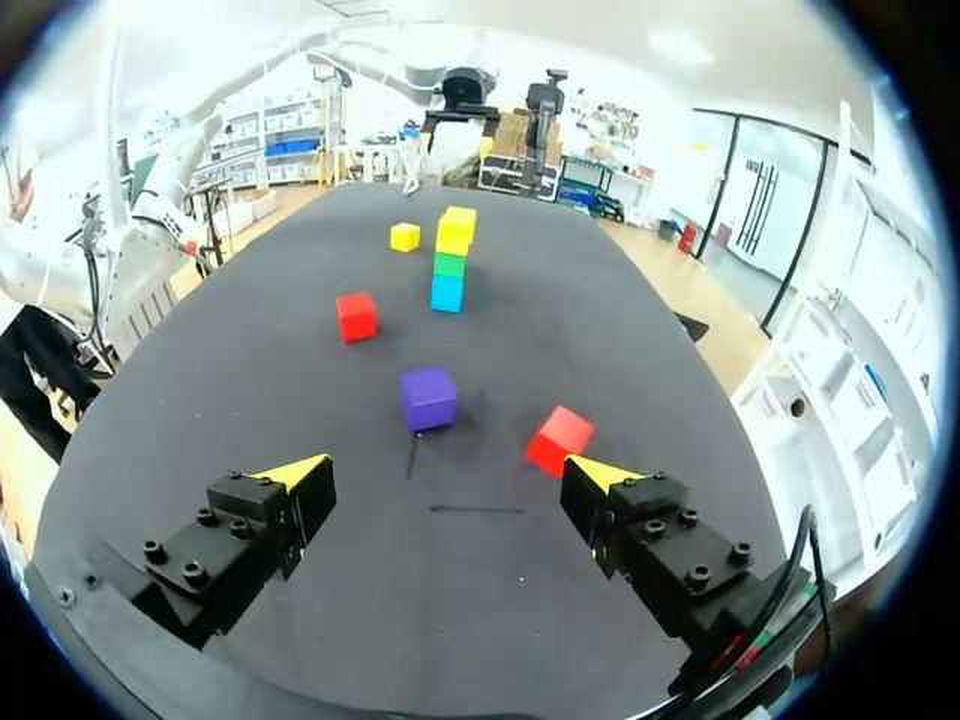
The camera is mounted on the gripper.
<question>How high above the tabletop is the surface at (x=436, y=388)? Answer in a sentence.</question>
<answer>It's 2.8 centimeters up.</answer>
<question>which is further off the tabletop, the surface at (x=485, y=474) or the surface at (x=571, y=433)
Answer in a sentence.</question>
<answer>The surface at (x=571, y=433) is higher.</answer>
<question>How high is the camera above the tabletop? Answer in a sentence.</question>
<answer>The camera is at 17.9 centimeters.</answer>
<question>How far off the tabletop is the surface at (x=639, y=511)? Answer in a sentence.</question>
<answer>Its height is 11.5 centimeters.</answer>
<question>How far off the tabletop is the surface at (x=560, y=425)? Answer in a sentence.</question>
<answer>Its height is 2.9 centimeters.</answer>
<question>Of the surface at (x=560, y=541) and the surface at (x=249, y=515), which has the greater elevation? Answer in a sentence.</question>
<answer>It's the surface at (x=249, y=515).</answer>
